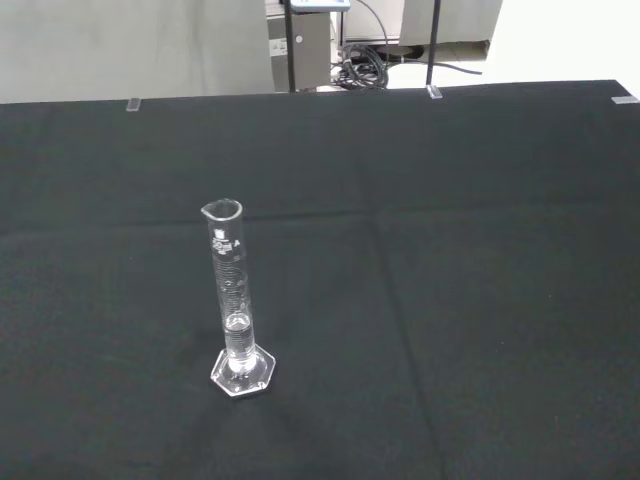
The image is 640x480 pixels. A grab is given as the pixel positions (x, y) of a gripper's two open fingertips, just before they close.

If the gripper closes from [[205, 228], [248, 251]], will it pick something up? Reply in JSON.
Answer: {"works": true}

